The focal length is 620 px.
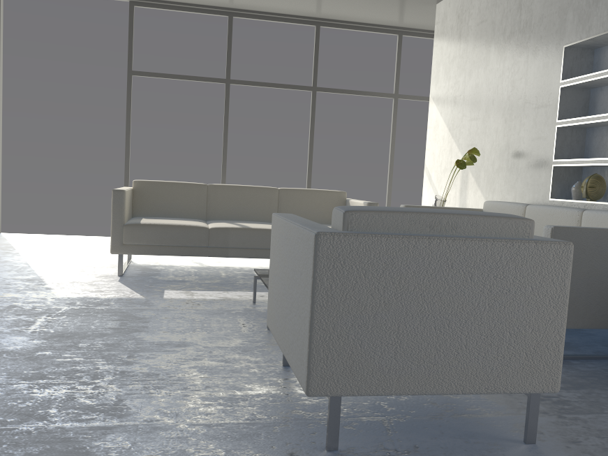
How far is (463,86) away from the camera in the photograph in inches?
212

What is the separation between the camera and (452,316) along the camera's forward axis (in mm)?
1677

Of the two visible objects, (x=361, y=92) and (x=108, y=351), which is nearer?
(x=108, y=351)

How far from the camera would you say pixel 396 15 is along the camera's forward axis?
6.52 meters

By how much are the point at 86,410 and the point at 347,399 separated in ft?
2.72

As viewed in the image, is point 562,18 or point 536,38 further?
point 536,38

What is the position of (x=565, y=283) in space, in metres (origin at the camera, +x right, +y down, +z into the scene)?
(0.74, 0.16, 1.74)

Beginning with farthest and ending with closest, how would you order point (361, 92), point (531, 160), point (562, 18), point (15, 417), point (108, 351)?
point (361, 92), point (531, 160), point (562, 18), point (108, 351), point (15, 417)

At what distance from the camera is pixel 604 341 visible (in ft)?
10.2

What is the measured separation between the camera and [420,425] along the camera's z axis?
187cm

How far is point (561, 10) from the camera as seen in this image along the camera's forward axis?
4.02 metres

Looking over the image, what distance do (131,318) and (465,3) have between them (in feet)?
13.3

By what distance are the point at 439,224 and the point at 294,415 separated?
739 mm

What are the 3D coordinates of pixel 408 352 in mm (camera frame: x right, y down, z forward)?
(282, 335, 1662)

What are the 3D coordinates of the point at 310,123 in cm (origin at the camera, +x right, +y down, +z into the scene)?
(8, -116, 696)

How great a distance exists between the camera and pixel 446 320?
1674mm

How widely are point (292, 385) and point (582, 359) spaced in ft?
4.57

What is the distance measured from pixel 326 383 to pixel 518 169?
3292 millimetres

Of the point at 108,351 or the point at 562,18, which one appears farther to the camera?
the point at 562,18

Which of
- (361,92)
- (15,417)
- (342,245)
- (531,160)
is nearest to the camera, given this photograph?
(342,245)

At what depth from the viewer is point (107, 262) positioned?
485cm

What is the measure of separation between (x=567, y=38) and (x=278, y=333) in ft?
9.78

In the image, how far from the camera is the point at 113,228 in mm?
4194
